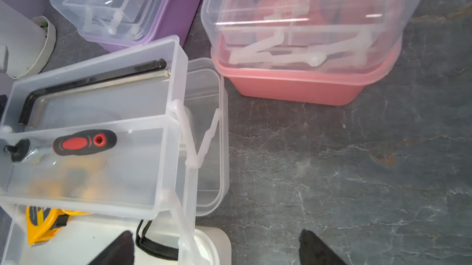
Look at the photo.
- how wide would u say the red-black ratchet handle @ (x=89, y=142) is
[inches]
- 0.8 in
